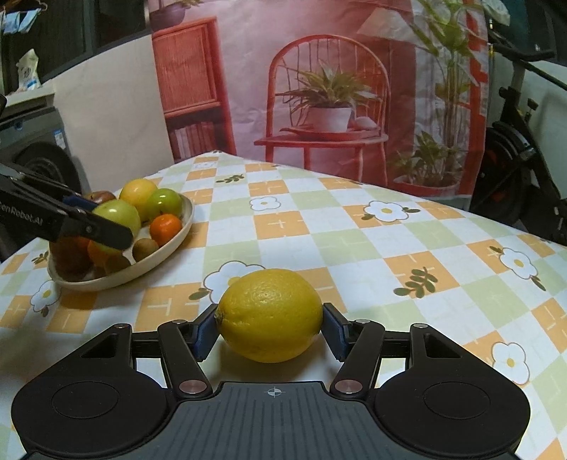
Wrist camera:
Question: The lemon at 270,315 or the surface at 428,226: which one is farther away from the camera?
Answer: The surface at 428,226.

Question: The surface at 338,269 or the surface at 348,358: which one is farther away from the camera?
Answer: The surface at 338,269.

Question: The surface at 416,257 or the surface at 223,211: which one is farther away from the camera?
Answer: The surface at 223,211.

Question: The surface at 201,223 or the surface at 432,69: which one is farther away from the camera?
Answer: The surface at 432,69.

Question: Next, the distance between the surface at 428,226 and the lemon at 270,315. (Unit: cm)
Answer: About 24.5 centimeters.

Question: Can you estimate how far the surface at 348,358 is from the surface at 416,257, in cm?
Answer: About 19.5 centimeters.

